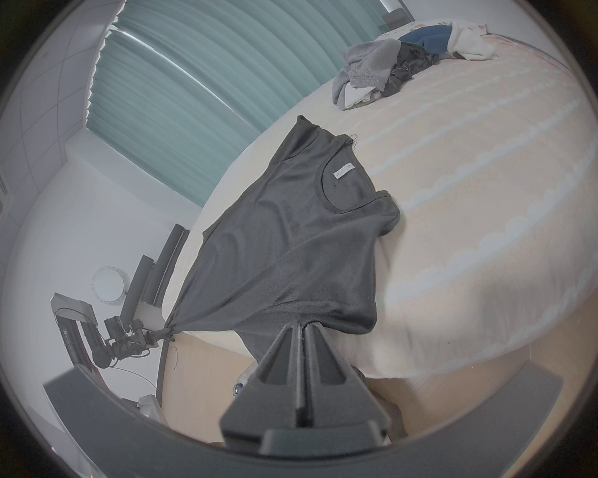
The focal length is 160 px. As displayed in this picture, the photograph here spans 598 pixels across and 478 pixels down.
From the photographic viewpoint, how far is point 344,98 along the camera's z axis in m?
0.331

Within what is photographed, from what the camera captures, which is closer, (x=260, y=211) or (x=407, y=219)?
(x=407, y=219)

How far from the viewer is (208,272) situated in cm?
39.2

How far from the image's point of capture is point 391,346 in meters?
0.101

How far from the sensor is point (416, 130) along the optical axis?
0.562 feet

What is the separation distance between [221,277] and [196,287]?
155mm

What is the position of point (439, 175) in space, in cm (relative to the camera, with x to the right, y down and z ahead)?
(14.8, -6.6, 12.8)

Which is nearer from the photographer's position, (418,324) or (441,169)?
(418,324)

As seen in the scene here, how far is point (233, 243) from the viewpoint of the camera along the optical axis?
1.210 ft

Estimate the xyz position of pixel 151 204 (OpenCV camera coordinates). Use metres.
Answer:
(-2.127, -0.490, 1.805)

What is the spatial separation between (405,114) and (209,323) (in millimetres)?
518

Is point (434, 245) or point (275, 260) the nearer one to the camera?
point (434, 245)

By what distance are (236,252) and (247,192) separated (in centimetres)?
22.0

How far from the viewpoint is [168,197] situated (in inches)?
79.43

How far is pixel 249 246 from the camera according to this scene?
1.006ft

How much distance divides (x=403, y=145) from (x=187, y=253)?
93.2cm

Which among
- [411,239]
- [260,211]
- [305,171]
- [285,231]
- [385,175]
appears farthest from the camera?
[260,211]

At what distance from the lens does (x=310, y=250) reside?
179 mm

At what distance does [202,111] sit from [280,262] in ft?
6.355

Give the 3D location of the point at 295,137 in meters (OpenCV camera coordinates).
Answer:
(-0.007, -0.256, 0.368)

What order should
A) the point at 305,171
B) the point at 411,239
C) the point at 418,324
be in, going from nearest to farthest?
the point at 418,324, the point at 411,239, the point at 305,171

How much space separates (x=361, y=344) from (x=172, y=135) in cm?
241.2

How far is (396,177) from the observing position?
16.7 cm
